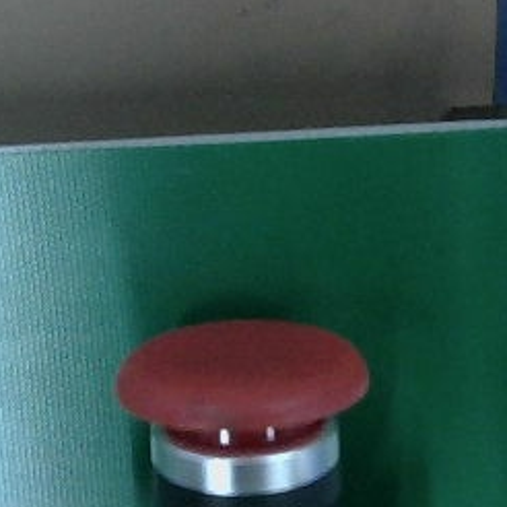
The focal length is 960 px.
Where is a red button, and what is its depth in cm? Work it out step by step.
Pixel: (244, 386)
Edge pixels: (118, 379), (367, 379)
Size in pixels = 367 - 118 = 249 px
Actual size ≈ 3.9 cm
Distance = focal length · actual size / size in pixels = 960 · 3.9 / 249 = 15.0 cm
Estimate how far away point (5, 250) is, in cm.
16.6
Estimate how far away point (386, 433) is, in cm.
16.9
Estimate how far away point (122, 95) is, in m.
0.230
